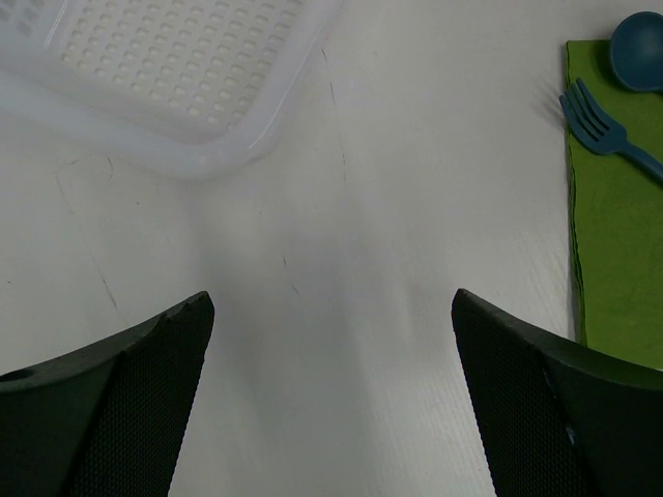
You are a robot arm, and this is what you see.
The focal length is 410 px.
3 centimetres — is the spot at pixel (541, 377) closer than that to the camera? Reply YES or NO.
NO
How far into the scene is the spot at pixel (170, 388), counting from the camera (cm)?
11.1 centimetres
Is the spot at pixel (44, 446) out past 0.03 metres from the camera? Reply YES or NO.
YES
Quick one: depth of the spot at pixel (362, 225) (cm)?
25.1 centimetres
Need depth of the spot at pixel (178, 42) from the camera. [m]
0.277 metres
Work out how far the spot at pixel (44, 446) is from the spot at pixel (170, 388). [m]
0.047 metres
